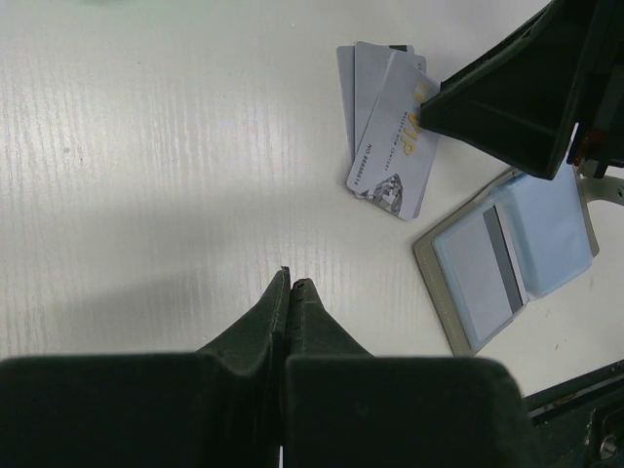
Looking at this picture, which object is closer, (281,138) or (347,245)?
(281,138)

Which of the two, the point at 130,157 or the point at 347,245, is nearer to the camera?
the point at 130,157

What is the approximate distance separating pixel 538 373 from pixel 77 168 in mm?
359

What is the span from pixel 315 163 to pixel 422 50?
0.101m

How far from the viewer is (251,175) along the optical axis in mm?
194

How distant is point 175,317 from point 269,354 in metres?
0.124

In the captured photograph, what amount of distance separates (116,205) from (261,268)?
0.247 feet

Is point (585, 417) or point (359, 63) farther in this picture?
point (585, 417)

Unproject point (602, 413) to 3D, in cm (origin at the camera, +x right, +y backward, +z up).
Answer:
(27.8, -36.6, -16.9)

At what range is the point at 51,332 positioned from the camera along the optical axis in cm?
16.4

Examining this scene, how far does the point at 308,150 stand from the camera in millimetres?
206

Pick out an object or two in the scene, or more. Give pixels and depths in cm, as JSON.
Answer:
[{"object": "card holder", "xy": [507, 258], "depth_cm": 26.8}, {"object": "striped grey card", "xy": [485, 273], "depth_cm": 26.1}]

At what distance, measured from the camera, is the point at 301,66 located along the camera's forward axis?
0.199 metres

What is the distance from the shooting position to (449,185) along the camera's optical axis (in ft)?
0.825

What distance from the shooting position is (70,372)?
33mm

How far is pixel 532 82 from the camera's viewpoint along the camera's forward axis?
0.541 ft

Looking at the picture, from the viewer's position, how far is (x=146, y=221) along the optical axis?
17.5cm

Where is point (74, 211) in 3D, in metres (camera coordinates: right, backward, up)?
(-0.103, -0.163, 0.012)
